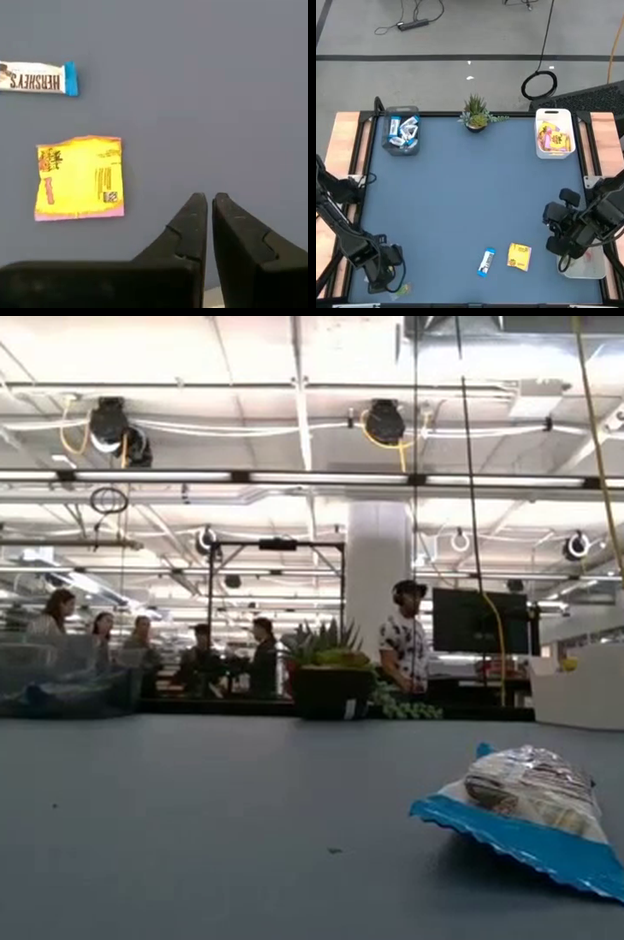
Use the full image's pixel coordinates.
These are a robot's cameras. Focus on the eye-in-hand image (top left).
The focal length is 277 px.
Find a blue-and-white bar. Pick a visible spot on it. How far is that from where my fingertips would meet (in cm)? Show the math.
Where the fingertips would meet: at (212, 202), depth: about 10.9 cm
Blue-and-white bar: at (32, 77), depth: about 26.6 cm
Ahead = object depth - fingertip depth = 26.6 - 10.9 = 15.7 cm
Right of the fingertips: about -16.0 cm
Down from the fingertips: about -9.5 cm
Straight-line distance = sqrt(ahead^2 + right^2 + down^2) = sqrt(15.7^2 + (-16.0)^2 + (-9.5)^2) = 24.3 cm
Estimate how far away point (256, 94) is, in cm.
27.8
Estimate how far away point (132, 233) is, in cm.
25.2
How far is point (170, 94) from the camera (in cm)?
27.8
